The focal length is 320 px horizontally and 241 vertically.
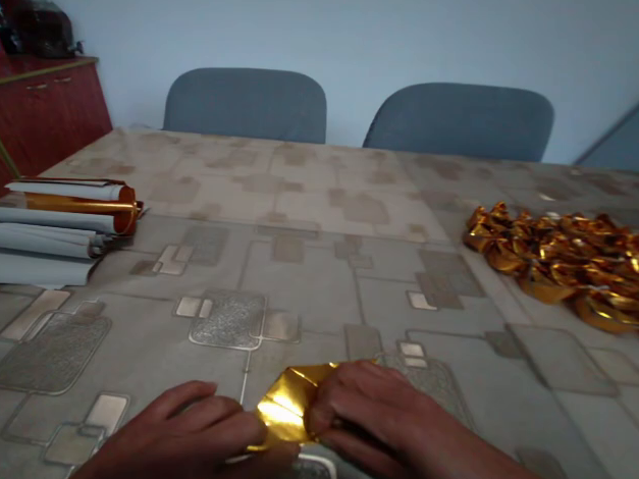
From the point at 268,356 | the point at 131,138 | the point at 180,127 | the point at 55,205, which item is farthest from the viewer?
the point at 180,127

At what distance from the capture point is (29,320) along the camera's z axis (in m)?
0.252

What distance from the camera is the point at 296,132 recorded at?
0.790 m

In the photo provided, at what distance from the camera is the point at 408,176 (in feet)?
2.147

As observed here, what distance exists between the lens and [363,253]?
1.416 ft

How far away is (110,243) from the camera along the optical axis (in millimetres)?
344

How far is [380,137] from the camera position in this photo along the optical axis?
2.535ft

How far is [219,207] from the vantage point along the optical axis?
18.15 inches

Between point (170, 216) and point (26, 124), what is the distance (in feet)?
3.610

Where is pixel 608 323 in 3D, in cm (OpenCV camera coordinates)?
(28.1, 10.8, 40.4)

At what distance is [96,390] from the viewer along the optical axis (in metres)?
0.228

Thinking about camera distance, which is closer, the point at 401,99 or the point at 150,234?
the point at 150,234

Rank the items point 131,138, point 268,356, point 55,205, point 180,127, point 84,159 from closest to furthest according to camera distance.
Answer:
point 268,356 < point 55,205 < point 84,159 < point 131,138 < point 180,127

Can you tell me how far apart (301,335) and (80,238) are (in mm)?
250

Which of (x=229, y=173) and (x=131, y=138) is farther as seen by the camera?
(x=131, y=138)

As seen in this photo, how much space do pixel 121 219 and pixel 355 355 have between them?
344 millimetres

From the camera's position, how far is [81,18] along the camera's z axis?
1326 mm

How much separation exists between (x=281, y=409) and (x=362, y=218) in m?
0.340

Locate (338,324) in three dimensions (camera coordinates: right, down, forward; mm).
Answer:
(15, 108, 330)

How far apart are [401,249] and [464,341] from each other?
153 millimetres

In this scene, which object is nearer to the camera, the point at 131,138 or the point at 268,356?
the point at 268,356

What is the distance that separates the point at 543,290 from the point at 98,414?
1.470ft

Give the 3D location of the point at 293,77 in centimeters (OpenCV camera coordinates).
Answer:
(-6.2, -52.2, 74.4)
